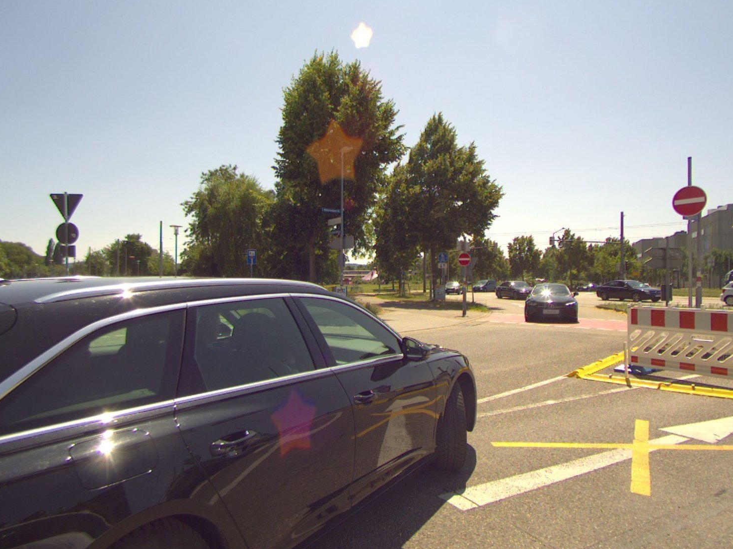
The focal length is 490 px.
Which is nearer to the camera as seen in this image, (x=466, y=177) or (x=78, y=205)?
(x=78, y=205)

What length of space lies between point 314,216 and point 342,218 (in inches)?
81.5

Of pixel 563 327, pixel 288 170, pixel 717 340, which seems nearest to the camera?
pixel 717 340

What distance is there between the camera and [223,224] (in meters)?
41.5

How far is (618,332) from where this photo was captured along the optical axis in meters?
13.9

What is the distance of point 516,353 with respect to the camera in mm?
9756

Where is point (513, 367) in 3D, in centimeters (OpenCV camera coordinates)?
(240, 147, 818)

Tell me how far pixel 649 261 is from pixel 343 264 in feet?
50.6

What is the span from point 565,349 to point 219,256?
3757 centimetres

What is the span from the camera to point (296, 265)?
4086 cm

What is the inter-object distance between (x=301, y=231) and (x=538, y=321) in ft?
37.2

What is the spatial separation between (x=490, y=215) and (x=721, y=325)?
24.3m

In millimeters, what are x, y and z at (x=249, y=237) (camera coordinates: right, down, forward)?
(-10310, -3155, 42193)

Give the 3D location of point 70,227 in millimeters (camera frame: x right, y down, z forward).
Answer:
(-8140, -1246, 12939)

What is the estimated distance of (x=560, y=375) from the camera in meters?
7.70

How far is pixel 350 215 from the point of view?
82.3 feet

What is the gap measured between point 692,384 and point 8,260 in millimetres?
46260

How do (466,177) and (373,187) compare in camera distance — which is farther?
(466,177)

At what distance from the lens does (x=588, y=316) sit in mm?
19500

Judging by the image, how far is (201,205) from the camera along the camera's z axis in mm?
43366

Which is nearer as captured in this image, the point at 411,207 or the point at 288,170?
the point at 288,170

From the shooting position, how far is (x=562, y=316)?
19626 mm

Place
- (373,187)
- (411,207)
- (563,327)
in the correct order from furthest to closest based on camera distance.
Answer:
(411,207) → (373,187) → (563,327)
